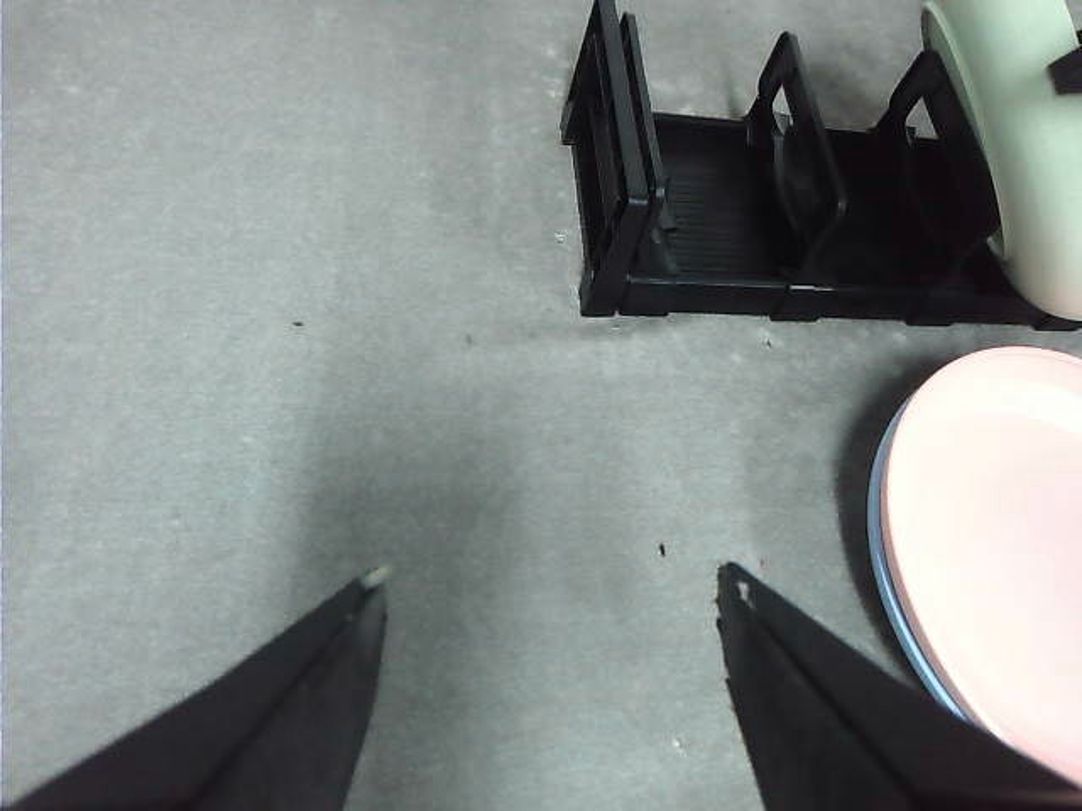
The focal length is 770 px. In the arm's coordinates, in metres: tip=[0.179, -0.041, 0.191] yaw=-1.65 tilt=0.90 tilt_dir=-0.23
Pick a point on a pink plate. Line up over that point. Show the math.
Pink plate: at (983, 482)
Spot straight below the gripper: (470, 739)
Error right in the image ≈ 0.231 m
Error up in the image ≈ 0.112 m
Image right, in the arm's axes = (cos(yaw), sin(yaw)) = (cos(-1.65), sin(-1.65)) = (-0.079, -0.997)
Image up, in the arm's axes = (-sin(yaw), cos(yaw)) = (0.997, -0.079)
Move = error right × image right + error up × image up = 0.231 × (-0.079, -0.997) + 0.112 × (0.997, -0.079) = (0.093, -0.239) m
Target = tip + move = (0.179, -0.041) + (0.093, -0.239) = (0.272, -0.280) m
Length of the move = √(0.093² + (-0.239)²) = 0.256 m
Lined up before the move (within 0.02 m)? 0.256 ≥ 0.02, so no
